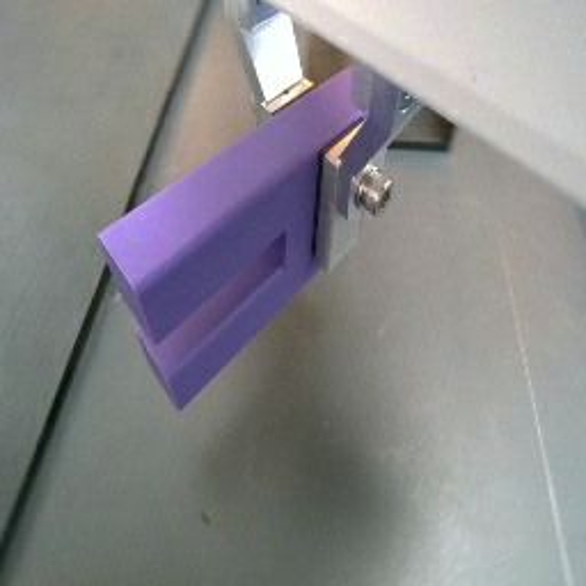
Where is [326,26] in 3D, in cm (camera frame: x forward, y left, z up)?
(7.6, -0.9, 4.3)

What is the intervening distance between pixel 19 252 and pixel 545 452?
0.927 feet

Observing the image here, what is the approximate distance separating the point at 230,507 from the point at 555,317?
194mm

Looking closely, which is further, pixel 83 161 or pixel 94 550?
pixel 83 161

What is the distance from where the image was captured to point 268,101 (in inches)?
5.61

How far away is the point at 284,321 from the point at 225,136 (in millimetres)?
138

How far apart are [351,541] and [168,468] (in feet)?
0.303

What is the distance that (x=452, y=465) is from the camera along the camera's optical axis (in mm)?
172

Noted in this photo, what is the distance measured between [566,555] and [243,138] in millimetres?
186

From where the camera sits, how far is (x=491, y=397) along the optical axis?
0.606 ft

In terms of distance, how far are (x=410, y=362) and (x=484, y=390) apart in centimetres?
3.8

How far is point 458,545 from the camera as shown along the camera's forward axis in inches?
6.21

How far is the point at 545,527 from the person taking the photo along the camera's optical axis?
0.521ft

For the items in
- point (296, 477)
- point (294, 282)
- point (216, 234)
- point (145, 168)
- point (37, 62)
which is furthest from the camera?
point (145, 168)

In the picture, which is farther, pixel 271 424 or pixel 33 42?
pixel 33 42

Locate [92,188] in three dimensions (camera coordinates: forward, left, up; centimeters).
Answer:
(23.1, 12.6, 5.2)

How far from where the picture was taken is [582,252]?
219 millimetres

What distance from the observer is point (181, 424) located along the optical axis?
0.188 metres

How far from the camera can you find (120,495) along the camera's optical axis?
175 mm

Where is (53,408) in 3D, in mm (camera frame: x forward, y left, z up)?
(196, 128, -47)

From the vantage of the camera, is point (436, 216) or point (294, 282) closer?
point (294, 282)

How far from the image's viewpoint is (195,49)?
1.117 ft

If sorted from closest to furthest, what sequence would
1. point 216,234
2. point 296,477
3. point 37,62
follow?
point 216,234 → point 296,477 → point 37,62
